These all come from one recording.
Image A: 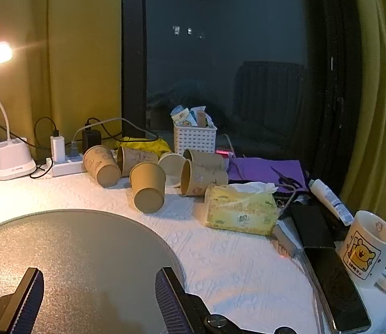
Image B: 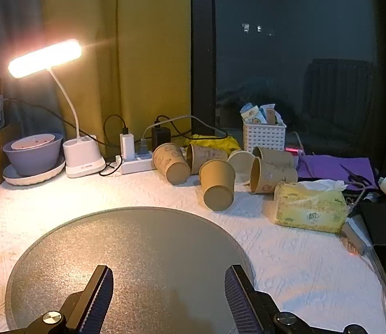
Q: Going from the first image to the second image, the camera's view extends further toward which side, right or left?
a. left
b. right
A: a
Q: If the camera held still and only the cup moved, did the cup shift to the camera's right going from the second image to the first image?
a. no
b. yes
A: a
